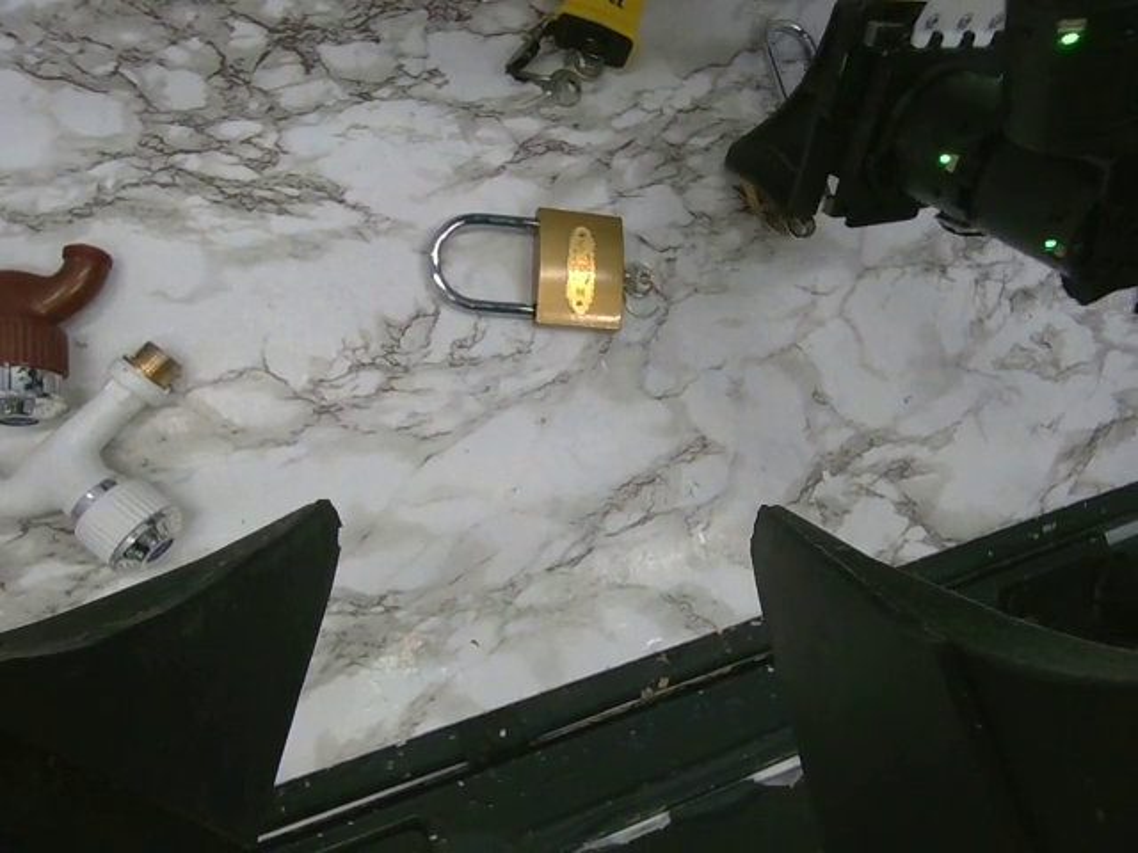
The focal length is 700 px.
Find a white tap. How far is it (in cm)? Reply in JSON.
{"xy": [128, 525], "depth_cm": 31.0}
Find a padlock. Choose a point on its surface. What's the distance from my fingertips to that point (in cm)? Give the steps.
Where the fingertips would meet: at (543, 523), depth ≈ 14.9 cm
Padlock: at (582, 276), depth ≈ 39.2 cm
Forward = object depth − fingertip depth = 39.2 − 14.9 = 24.3 cm
Right of the fingertips ≈ 1.1 cm
Down from the fingertips ≈ -10.8 cm
Straight-line distance = √(forward² + right² + down²) = √(24.3² + 1.1² + (-10.8)²) = 26.6 cm
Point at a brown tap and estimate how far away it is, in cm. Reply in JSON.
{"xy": [38, 302], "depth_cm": 31.3}
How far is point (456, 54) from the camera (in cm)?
39.5
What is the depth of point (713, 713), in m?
0.425
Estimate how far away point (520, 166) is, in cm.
40.4
